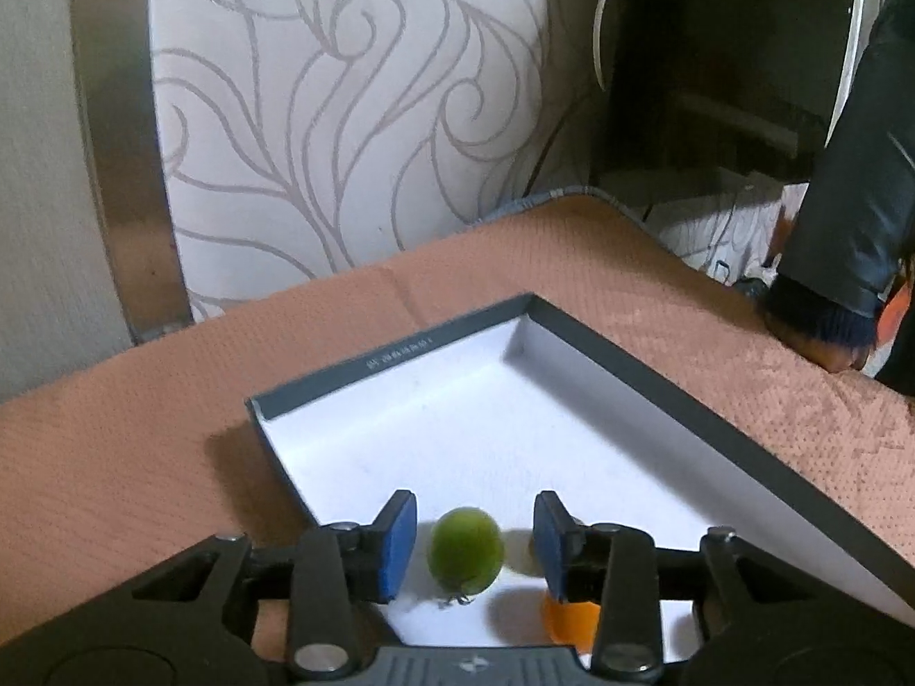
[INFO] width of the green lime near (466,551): 3.0 centimetres
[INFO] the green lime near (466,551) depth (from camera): 17.1 centimetres
